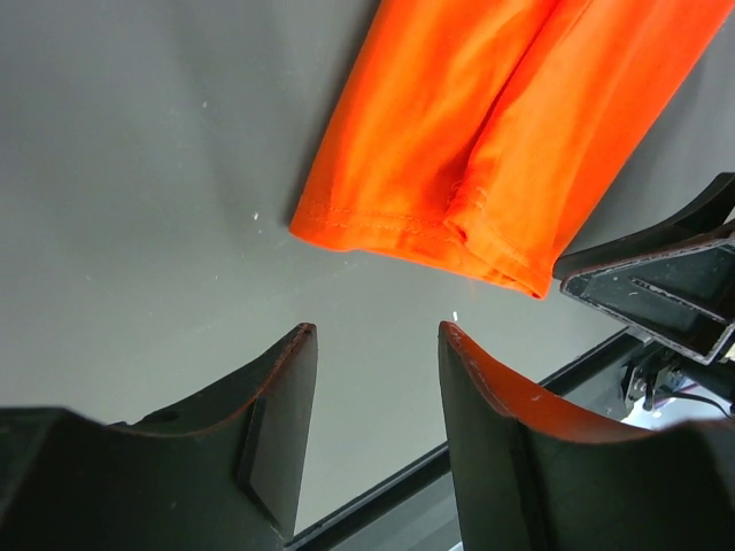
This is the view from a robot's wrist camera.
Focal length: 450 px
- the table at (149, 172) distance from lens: 6.1 in.
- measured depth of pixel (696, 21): 9.5 in.
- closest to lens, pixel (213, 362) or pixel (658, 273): Pixel (213, 362).
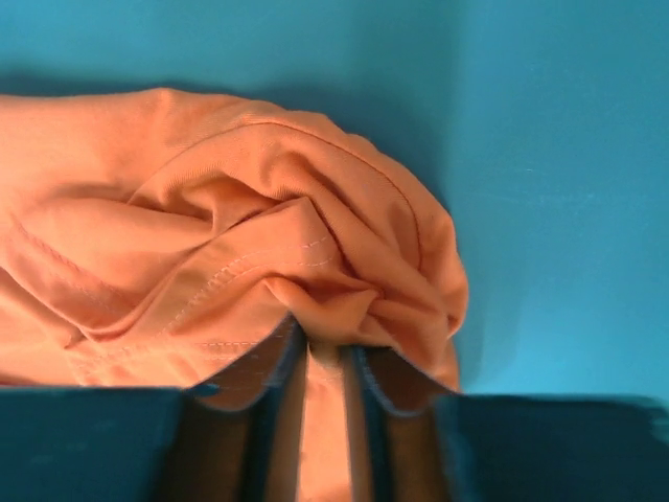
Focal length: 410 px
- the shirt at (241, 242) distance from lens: 5.1 in.
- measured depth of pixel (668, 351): 5.5 in.
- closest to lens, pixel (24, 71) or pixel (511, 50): Pixel (511, 50).
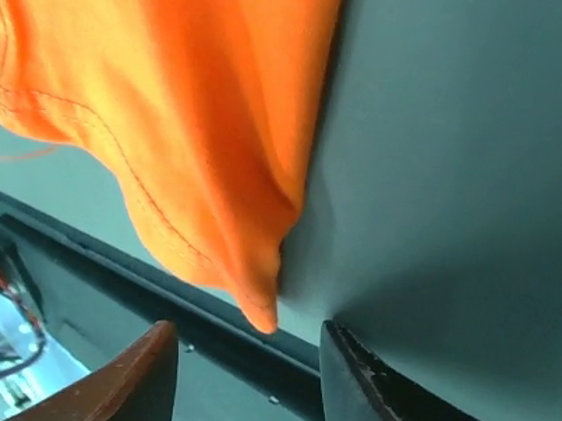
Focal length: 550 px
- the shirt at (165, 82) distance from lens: 4.4 in.
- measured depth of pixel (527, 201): 3.5 in.
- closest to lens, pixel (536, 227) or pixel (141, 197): Pixel (536, 227).
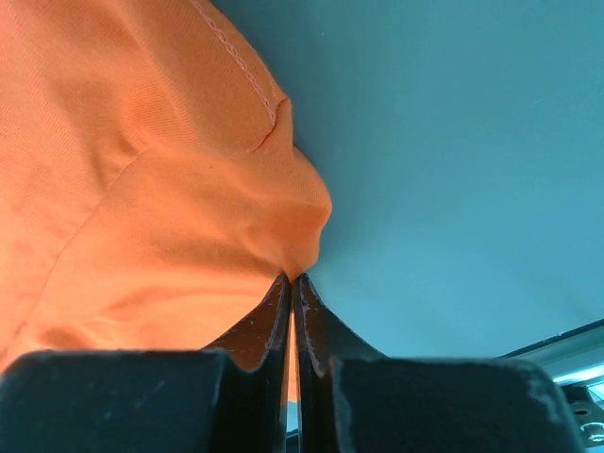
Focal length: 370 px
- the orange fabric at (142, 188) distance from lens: 5.0 in.
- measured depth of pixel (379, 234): 5.6 in.
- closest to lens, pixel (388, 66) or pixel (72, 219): Pixel (388, 66).
